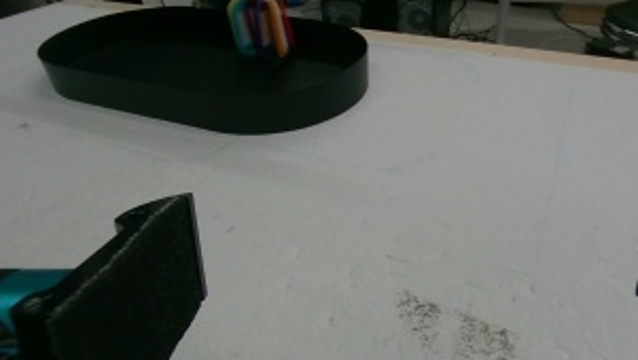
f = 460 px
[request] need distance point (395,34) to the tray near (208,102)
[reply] About 10.7 inches.
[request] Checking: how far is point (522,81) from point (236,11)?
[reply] It's about 9.5 inches.
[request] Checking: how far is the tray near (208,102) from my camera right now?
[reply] Somewhere near 12.7 inches.
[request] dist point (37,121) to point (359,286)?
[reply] About 11.7 inches, straight-line.
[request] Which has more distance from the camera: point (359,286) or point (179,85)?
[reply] Looks like point (179,85).
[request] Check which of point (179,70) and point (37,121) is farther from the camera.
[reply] Point (179,70) is further away.
